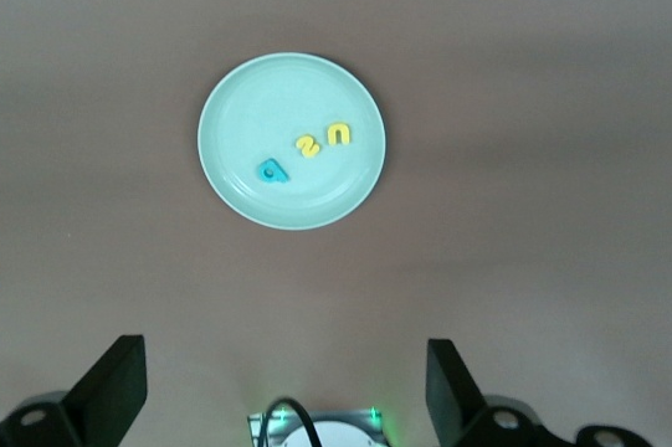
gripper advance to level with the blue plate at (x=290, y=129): 14.5in
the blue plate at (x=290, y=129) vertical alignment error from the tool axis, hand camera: 2.6in up
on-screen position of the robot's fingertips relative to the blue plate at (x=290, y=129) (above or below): Below
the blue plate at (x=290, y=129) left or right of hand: Left
